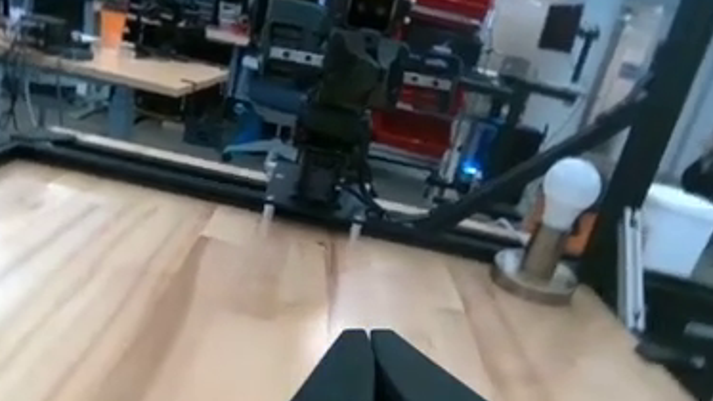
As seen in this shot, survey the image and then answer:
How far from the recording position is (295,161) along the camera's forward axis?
815 millimetres

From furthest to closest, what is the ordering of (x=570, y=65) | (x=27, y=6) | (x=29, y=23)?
(x=570, y=65) > (x=27, y=6) > (x=29, y=23)

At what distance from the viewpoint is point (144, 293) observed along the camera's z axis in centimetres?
49.2

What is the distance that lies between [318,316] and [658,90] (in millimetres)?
478

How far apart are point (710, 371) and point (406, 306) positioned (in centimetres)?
47.9

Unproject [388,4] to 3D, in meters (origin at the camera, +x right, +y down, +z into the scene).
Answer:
(0.029, -0.180, 0.595)

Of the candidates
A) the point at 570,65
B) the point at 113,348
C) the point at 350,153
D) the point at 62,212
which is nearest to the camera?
the point at 113,348

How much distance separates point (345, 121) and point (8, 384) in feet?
1.56

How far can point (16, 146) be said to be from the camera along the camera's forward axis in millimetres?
715

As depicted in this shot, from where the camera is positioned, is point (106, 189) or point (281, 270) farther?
point (106, 189)

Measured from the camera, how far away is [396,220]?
0.77 meters

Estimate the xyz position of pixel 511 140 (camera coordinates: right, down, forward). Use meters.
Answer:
(0.950, -0.363, 3.956)

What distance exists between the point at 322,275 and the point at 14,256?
0.28m

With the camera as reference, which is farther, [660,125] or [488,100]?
[488,100]

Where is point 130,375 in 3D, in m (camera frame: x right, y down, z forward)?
(-0.147, 0.113, 0.385)

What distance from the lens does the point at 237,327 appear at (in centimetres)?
47.6

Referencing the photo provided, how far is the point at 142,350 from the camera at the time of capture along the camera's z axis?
0.41m

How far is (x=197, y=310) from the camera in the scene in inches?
19.15

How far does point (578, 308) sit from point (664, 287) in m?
0.16

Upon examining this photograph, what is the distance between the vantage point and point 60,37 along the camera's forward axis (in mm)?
1970

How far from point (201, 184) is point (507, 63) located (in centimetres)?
370.1

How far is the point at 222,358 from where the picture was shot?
16.98 inches

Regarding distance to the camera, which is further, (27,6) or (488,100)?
(488,100)
